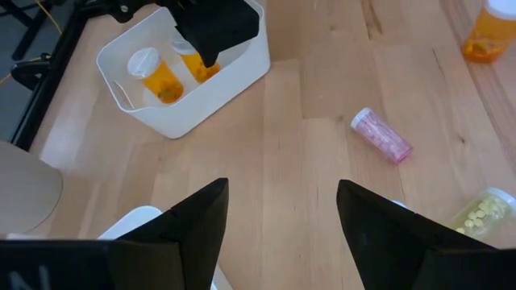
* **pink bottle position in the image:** (381, 138)
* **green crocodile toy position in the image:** no green crocodile toy in view
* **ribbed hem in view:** false
